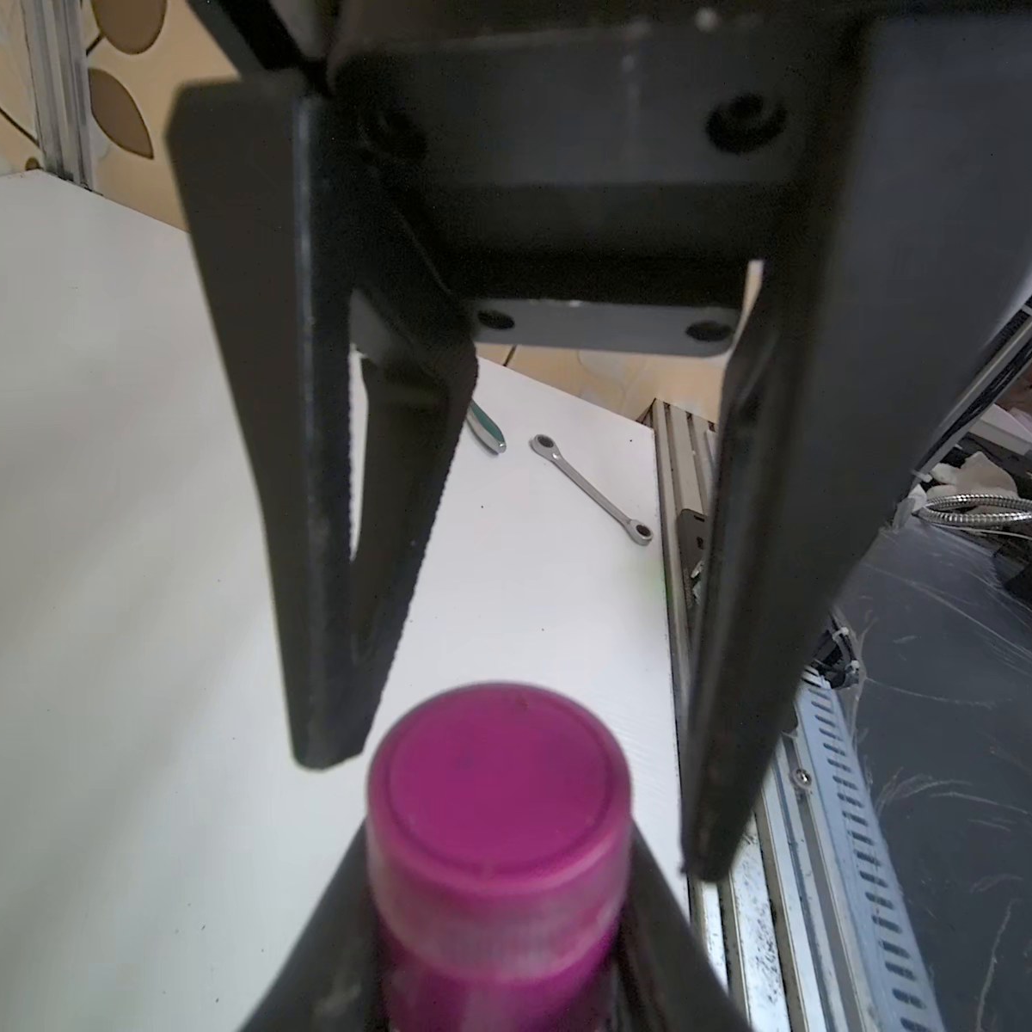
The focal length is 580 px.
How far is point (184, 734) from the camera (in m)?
0.261
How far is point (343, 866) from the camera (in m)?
0.080
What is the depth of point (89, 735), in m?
0.248
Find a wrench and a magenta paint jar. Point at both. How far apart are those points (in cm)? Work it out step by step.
Wrench: at (543, 445), depth ≈ 53.3 cm
Magenta paint jar: at (498, 826), depth ≈ 6.7 cm
Offset in the image plane ≈ 10.0 cm
Depth offset = 53.3 - 6.7 = 46.6 cm
Straight-line distance = √(offset in the image plane² + depth offset²) = √(10.0² + 46.6²) = 47.7 cm
